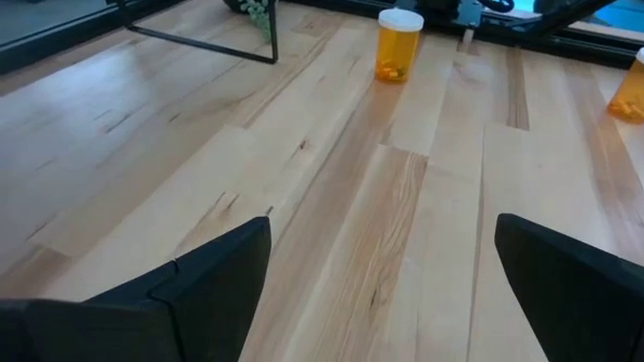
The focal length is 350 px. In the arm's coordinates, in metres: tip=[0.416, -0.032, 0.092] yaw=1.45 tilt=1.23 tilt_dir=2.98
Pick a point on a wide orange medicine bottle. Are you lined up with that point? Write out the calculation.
Wide orange medicine bottle: at (402, 22)
Where the gripper would land if lowered vertically: below the image
Error right in the image ≈ 0.042 m
Error up in the image ≈ 0.289 m
Image right, in the arm's axes = (cos(yaw), sin(yaw)) = (cos(1.45), sin(1.45)) = (0.121, 0.993)
Image up, in the arm's axes = (-sin(yaw), cos(yaw)) = (-0.993, 0.121)
Move = error right × image right + error up × image up = 0.042 × (0.121, 0.993) + 0.289 × (-0.993, 0.121) = (-0.282, 0.077) m
Target = tip + move = (0.416, -0.032) + (-0.282, 0.077) = (0.134, 0.045) m
Length of the move = √((-0.282)² + 0.077²) = 0.292 m
Lined up (within 0.02 m)? 0.292 ≥ 0.02, so no
